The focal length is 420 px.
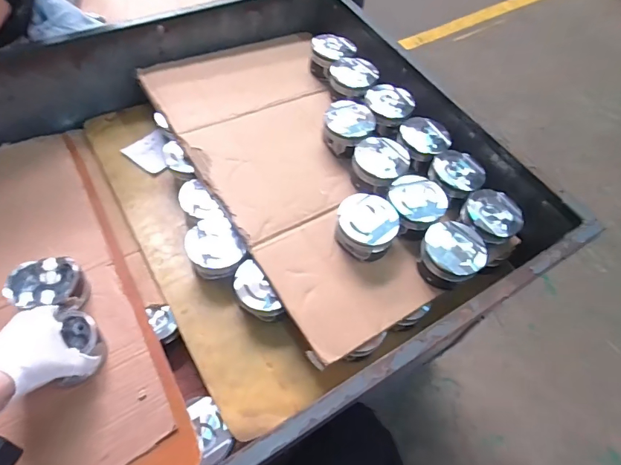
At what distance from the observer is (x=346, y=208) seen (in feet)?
1.920

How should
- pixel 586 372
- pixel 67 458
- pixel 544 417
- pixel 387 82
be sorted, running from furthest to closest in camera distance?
pixel 586 372 > pixel 544 417 > pixel 387 82 > pixel 67 458

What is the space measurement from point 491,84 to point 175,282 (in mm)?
1662

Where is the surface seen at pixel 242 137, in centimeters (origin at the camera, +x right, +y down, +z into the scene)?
(-11.7, -16.3, 72.5)

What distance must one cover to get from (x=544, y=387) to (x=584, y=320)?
9.61 inches

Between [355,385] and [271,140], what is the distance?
1.488 feet

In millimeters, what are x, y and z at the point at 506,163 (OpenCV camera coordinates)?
(300, -107, 627)

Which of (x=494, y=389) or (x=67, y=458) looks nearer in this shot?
(x=67, y=458)

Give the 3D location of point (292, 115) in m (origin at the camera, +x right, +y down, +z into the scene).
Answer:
(-0.032, -0.214, 0.765)

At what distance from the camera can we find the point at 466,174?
644 millimetres

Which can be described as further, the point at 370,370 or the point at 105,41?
the point at 105,41

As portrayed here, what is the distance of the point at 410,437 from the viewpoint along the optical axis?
1.043 m

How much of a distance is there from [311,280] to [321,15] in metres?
0.597

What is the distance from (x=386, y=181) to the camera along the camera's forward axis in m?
0.628

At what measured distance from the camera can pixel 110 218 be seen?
690 millimetres

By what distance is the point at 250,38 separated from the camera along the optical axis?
852 mm

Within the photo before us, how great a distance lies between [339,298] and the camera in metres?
0.568

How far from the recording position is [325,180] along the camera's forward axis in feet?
2.229

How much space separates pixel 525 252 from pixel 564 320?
29.56 inches

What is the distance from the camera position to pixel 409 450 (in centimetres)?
103.2

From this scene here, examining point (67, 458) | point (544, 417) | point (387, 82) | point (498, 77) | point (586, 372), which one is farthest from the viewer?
point (498, 77)

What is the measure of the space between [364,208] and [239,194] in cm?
19.8

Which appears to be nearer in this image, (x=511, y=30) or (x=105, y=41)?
(x=105, y=41)
